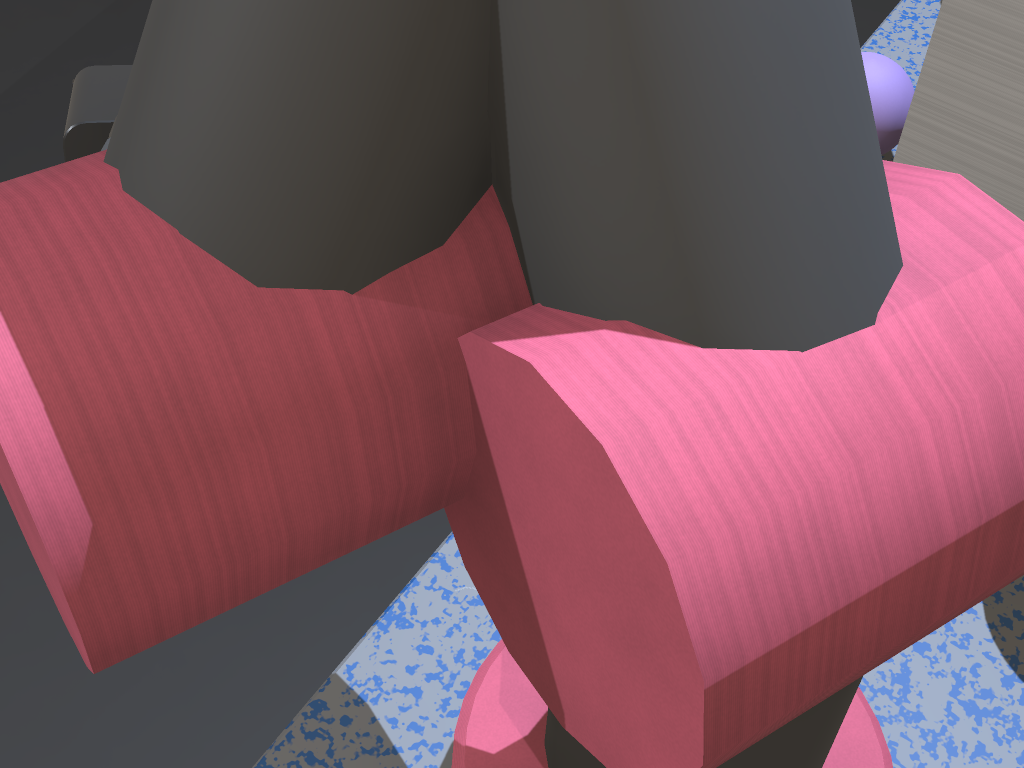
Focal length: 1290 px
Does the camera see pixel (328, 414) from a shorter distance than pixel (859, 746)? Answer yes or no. yes
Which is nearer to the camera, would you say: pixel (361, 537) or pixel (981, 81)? pixel (361, 537)
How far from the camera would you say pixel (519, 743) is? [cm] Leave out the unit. 40
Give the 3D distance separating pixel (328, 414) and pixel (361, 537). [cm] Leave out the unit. 4
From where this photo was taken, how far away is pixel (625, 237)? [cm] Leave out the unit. 24
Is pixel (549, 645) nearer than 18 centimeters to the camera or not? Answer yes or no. no
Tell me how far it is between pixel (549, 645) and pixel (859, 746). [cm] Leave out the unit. 16
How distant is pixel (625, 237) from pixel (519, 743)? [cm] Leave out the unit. 21
